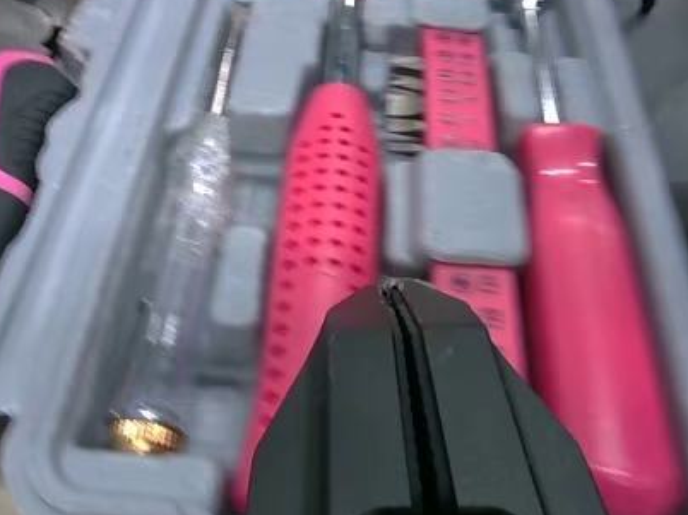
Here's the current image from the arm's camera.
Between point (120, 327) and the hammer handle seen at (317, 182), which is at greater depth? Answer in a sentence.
The hammer handle seen at (317, 182) is deeper.
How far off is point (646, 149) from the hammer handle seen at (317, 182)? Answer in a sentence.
My estimate is 8.0 cm.
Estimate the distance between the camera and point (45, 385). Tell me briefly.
Approximately 11.2 cm.
